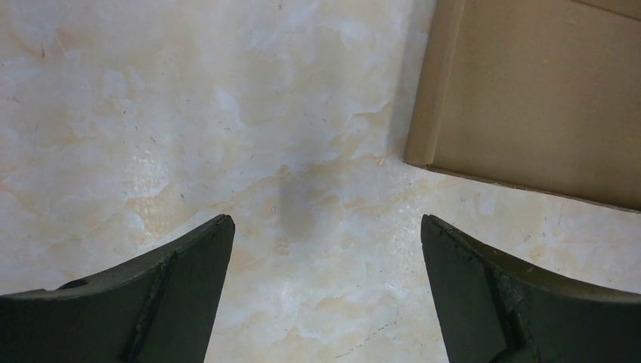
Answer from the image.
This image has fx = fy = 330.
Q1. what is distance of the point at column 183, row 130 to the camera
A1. 19.8 centimetres

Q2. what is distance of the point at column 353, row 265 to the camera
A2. 22.1 centimetres

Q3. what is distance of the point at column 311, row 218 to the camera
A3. 21.4 centimetres

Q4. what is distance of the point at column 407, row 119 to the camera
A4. 21.4 centimetres

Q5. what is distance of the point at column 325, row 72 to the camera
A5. 20.5 centimetres

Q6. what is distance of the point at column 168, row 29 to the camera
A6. 19.0 centimetres

